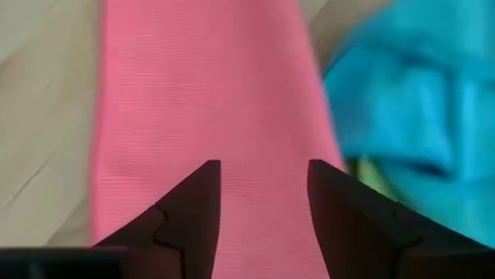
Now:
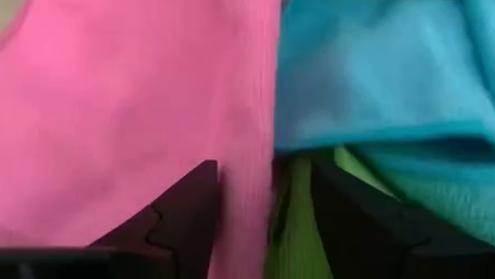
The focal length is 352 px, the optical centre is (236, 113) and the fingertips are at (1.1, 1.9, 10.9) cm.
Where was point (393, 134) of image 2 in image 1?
[392, 154]
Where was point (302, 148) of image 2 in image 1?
[345, 152]
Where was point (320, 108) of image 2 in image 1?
[357, 130]
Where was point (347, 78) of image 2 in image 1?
[374, 113]
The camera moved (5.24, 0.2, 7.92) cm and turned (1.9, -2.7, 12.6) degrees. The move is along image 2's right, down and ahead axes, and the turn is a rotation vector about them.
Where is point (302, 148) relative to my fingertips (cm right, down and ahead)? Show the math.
Same point in image 1: (345, 152)
Lens distortion: small
Without the rotation = (345, 152) rotated by (-1.9, 2.7, -12.6) degrees = (371, 137)
Shift in x = 371 - 302 = 69 px
Pixels from centre = 371 - 236 = 135 px
Depth = (focal length * move right - pixels from centre * move ahead) / shift = (352 * 5.24 - 135 * 7.92) / 69 = (1844.48 - 1069.2) / 69 = 775.28 / 69 = 11.2 cm
Right of the camera = (x - centre x) * depth / focal length = (302 - 236) * 11.2 / 352 = 2.1 cm
Down from the camera = (y - centre y) * depth / focal length = (148 - 113) * 11.2 / 352 = 1.1 cm
Offset = (right, down, depth) - fingertips = (2.1, 1.1, 11.2) - (1.1, 1.9, 10.9) = (1.0, -0.8, 0.3) cm
Between the fingers? maybe
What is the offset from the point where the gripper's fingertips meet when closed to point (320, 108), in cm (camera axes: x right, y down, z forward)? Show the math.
Same point in image 1: (357, 130)
Lens distortion: small
Without the rotation = (357, 130) rotated by (-1.9, 2.7, -12.6) degrees = (378, 113)
Shift in x = 378 - 320 = 58 px
Pixels from centre = 378 - 236 = 142 px
Depth = (focal length * move right - pixels from centre * move ahead) / shift = (352 * 5.24 - 142 * 7.92) / 58 = (1844.48 - 1124.64) / 58 = 719.84 / 58 = 12.4 cm
Right of the camera = (x - centre x) * depth / focal length = (320 - 236) * 12.4 / 352 = 3.0 cm
Down from the camera = (y - centre y) * depth / focal length = (108 - 113) * 12.4 / 352 = -0.2 cm
Offset = (right, down, depth) - fingertips = (3.0, -0.2, 12.4) - (1.1, 1.9, 10.9) = (1.9, -2.1, 1.5) cm
Between the fingers? no
